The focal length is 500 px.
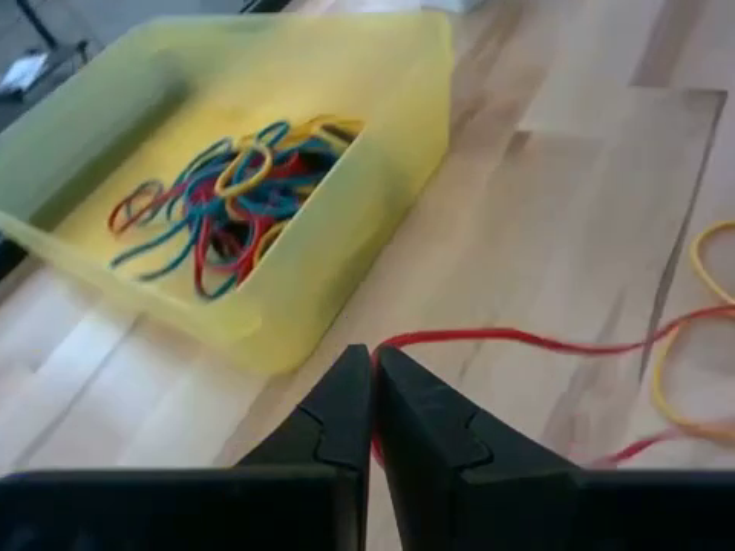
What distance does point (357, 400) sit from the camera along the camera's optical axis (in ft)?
0.254

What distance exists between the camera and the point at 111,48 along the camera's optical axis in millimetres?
336

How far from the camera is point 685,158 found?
231 mm

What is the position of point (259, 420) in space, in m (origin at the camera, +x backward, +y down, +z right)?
(-0.199, 0.059, -0.044)

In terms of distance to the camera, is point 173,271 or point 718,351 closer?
point 718,351

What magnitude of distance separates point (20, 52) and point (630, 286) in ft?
12.756

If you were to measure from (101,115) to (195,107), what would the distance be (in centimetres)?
7.1

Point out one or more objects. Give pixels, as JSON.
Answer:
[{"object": "long red rubber band", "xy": [507, 337]}]

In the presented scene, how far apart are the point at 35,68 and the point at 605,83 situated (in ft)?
10.660

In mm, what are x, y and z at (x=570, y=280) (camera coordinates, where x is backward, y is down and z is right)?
(-206, 2, 81)

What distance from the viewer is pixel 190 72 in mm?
370

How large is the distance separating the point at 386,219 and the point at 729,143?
154mm

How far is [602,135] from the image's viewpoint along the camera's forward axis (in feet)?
0.830

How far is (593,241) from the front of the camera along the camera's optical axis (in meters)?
0.215

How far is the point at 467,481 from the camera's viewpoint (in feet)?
0.185

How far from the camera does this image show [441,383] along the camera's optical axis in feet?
0.281

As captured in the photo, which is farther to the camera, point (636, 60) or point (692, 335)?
point (636, 60)

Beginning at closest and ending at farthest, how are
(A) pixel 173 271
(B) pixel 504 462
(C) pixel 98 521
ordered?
(C) pixel 98 521
(B) pixel 504 462
(A) pixel 173 271
